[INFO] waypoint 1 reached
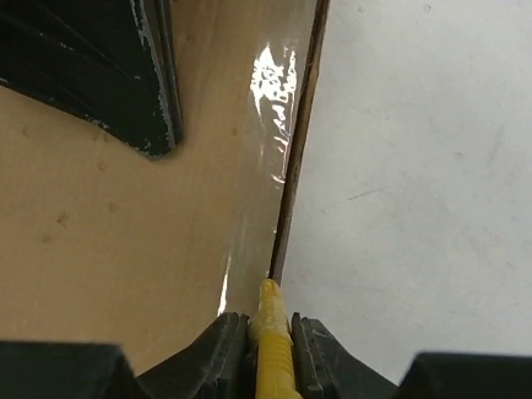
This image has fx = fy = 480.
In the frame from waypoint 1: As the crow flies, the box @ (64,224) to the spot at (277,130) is 9.1 centimeters.
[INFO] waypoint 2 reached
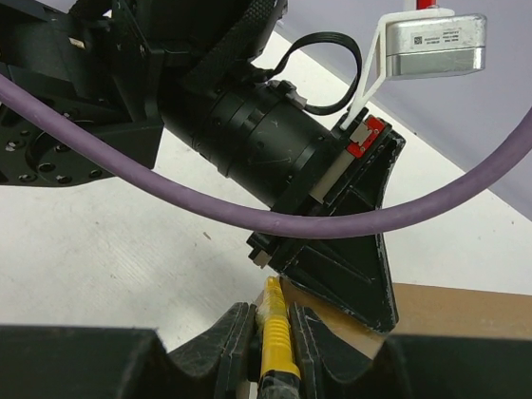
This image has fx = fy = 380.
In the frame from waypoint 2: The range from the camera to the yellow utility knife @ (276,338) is 9.9 centimeters.
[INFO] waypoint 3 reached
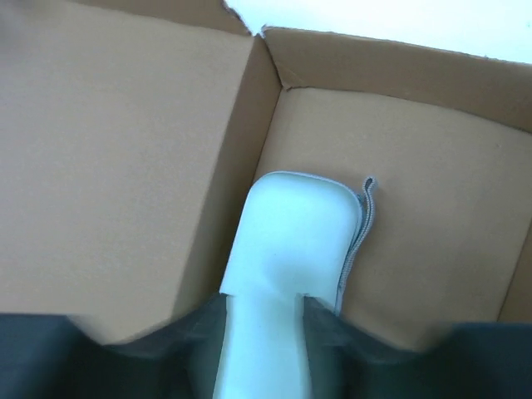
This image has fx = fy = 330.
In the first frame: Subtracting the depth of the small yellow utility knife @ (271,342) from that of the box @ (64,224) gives 7.8 centimeters.
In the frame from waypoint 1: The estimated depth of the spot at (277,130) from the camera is 19.4 centimeters.
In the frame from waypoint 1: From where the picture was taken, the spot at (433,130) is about 25.8 centimeters away.
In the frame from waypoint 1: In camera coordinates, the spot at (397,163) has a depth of 25.7 centimeters.
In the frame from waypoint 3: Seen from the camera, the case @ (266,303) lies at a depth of 16.3 centimeters.
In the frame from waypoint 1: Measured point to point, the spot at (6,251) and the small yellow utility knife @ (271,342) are 12.9 centimeters apart.
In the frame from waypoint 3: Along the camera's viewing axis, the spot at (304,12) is 19.7 centimeters out.
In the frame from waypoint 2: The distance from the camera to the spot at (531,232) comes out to 50.7 centimeters.
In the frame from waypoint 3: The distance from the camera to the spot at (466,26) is 18.1 centimeters.
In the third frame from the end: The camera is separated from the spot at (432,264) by 26.3 centimeters.
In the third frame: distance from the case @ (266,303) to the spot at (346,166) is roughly 10.2 centimeters
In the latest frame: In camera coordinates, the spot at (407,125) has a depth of 19.6 centimeters.
